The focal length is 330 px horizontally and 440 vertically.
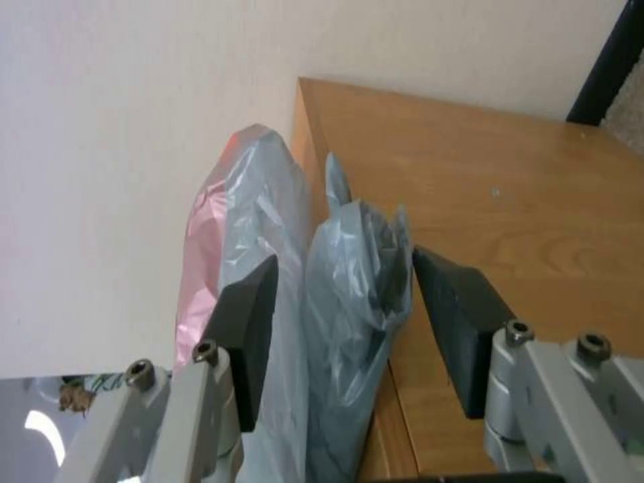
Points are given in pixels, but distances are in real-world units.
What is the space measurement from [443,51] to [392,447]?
38.1 centimetres

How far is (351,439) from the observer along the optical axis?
0.141 metres

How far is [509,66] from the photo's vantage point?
427 millimetres

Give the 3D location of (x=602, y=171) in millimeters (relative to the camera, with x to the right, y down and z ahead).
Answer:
(319, -63, 369)

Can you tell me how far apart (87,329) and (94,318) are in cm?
2.3

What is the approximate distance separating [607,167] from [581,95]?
11.9 cm

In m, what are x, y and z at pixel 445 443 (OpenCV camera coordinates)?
(0.053, 0.064, 0.139)

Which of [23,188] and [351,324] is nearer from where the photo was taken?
[351,324]

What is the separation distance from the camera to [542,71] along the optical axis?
1.434 ft

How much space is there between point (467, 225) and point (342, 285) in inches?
6.56

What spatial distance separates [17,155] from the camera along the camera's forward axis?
37.5cm

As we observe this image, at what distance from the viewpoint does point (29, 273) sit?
449 millimetres

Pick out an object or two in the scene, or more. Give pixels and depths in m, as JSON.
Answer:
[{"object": "pale wall", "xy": [134, 135], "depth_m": 0.387}, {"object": "garbage bag", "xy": [349, 296], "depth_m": 0.119}, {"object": "table", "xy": [510, 194], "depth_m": 0.293}]

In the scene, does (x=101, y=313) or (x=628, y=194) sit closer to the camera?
(x=628, y=194)

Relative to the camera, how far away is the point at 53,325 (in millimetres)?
497

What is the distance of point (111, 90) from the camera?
0.360 metres

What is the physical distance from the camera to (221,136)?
1.328 feet

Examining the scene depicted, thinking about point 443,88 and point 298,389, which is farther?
point 443,88
